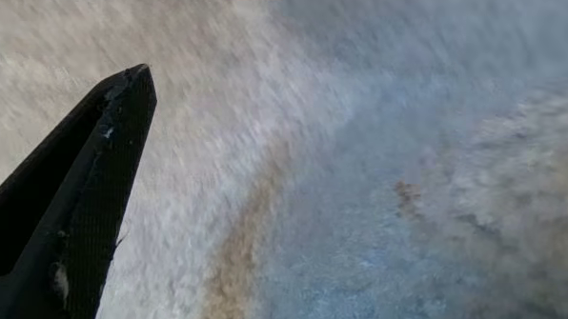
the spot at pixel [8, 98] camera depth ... 25.1 cm
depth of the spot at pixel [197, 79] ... 16.3 cm
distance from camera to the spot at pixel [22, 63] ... 22.1 cm
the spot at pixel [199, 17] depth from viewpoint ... 15.9 cm
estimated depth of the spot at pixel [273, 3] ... 13.0 cm
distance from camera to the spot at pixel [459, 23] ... 10.3 cm
